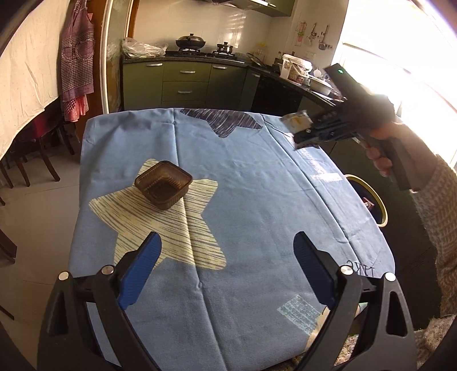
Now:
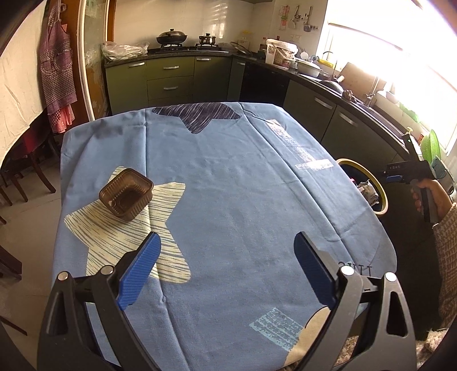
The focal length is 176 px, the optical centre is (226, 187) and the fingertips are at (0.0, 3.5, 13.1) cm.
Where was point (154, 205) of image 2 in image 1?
[189, 197]
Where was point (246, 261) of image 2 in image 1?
[274, 253]
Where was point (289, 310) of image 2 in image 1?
[309, 298]
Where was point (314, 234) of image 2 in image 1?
[328, 235]
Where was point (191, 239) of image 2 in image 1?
[226, 230]
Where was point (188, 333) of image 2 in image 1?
[223, 317]
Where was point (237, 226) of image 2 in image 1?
[265, 223]
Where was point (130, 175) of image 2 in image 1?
[166, 167]
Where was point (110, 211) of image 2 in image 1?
[146, 198]
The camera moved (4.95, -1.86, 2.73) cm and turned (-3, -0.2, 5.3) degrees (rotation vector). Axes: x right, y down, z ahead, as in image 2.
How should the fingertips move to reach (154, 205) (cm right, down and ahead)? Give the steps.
Match in image 1: (189, 197)
Lens distortion: too large to triangulate
Depth ≈ 23.7 cm
Right of the camera ≈ -10.4 cm
Down from the camera ≈ 2.6 cm
From the fingertips = (right, down, depth) - fingertips = (-10.4, 2.6, 23.7) - (0.0, 3.5, 13.1) = (-10.4, -0.9, 10.6) cm
Is that point where the fingertips would close? no
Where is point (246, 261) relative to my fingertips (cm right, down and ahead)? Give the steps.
Match in image 1: (274, 253)
Lens distortion: too large to triangulate
Depth ≈ 20.0 cm
Right of the camera ≈ 2.4 cm
Down from the camera ≈ 9.1 cm
From the fingertips = (right, down, depth) - fingertips = (2.4, 9.1, 20.0) - (0.0, 3.5, 13.1) = (2.4, 5.6, 6.9) cm
Is that point where the fingertips would close? no
